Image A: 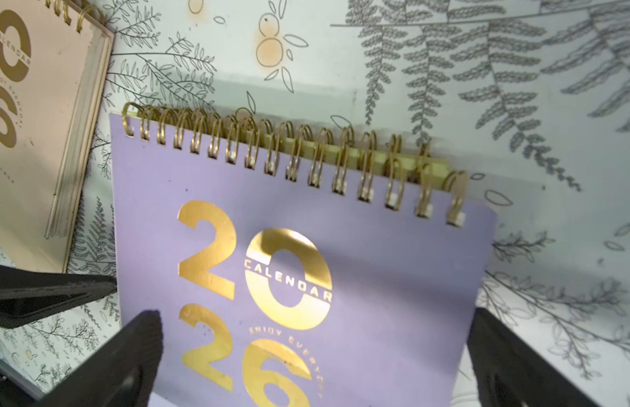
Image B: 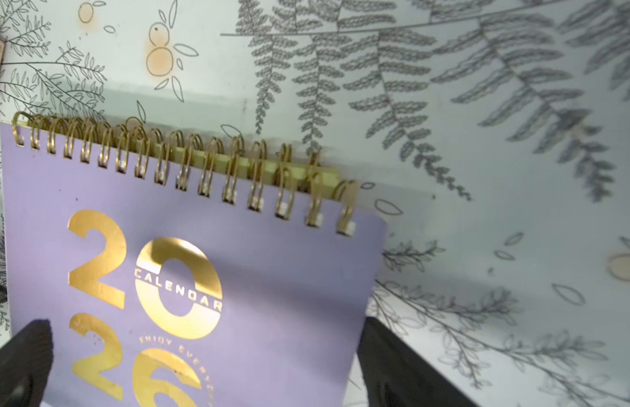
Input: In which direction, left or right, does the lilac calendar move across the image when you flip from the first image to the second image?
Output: left
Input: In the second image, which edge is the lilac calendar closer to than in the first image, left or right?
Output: left
